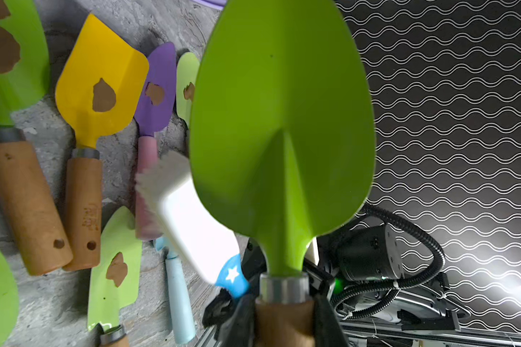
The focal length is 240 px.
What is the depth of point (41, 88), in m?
0.173
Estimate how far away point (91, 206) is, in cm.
18.6
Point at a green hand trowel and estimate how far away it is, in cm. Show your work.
Pixel: (281, 133)
Edge pixels: (195, 187), (369, 187)
Size in the image = 369 − 195 = 174 px
Real size ≈ 6.7 cm
Depth = focal length × real size / size in the image = 240 × 6.7 / 174 = 9.2 cm
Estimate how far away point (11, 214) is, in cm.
14.6
